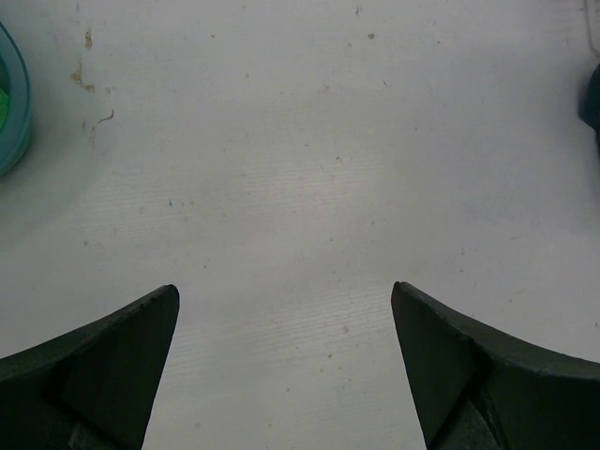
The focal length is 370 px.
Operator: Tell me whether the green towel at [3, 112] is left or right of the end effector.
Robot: left
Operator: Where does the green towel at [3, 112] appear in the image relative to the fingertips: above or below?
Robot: above
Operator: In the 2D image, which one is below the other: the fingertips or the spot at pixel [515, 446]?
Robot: the spot at pixel [515, 446]
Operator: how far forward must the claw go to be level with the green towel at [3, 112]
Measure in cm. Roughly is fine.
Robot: 14
